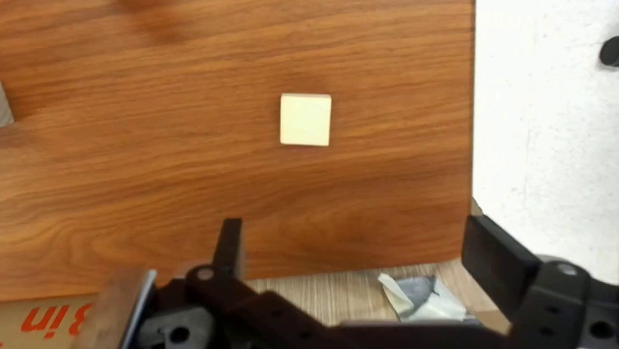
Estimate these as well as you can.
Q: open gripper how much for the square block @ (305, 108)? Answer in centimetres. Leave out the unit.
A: 3.1
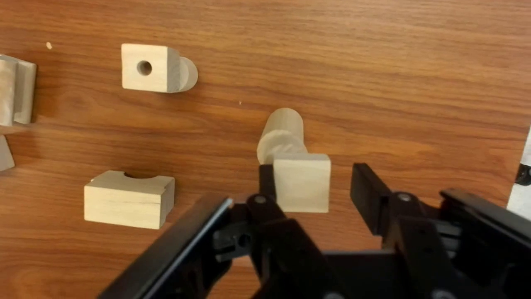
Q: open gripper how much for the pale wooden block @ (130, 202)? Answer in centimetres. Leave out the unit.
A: 3.9
